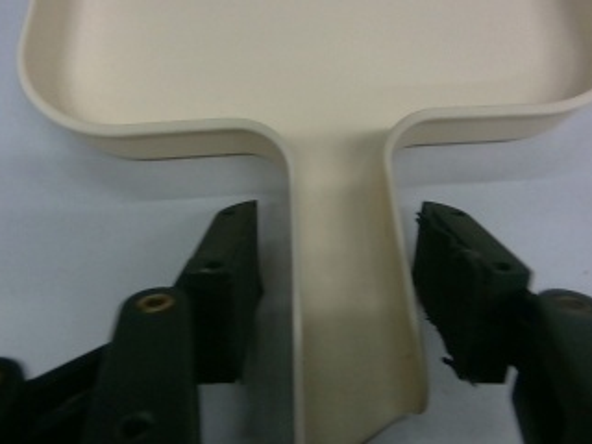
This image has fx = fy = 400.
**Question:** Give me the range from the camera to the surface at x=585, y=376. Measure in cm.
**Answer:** 5.1

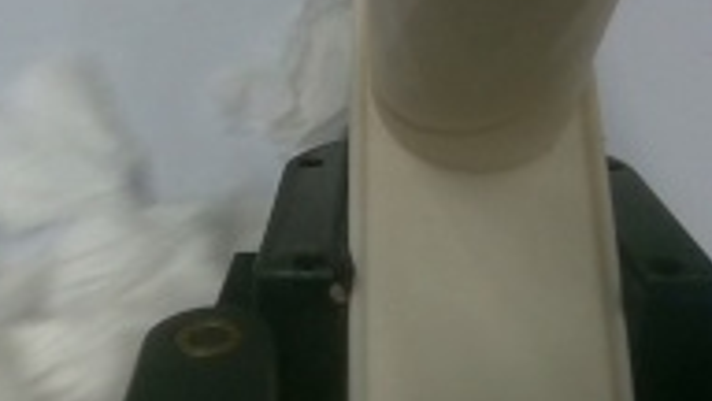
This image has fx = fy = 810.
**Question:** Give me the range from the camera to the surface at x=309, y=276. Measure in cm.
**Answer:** 7.9

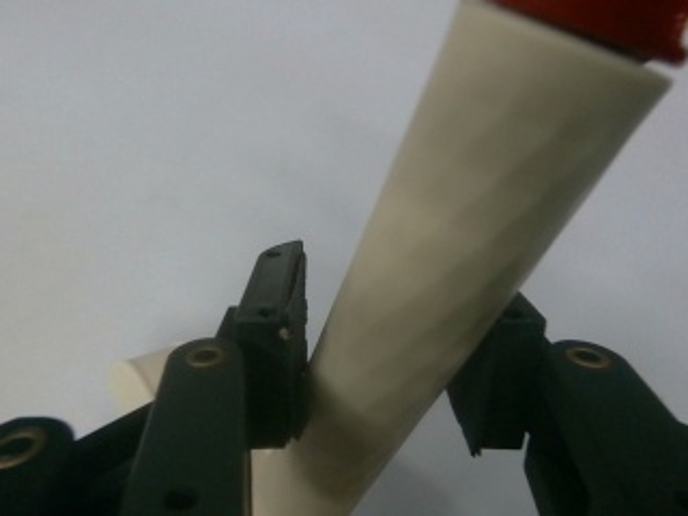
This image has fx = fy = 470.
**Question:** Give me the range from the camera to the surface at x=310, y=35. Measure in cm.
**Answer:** 28.4

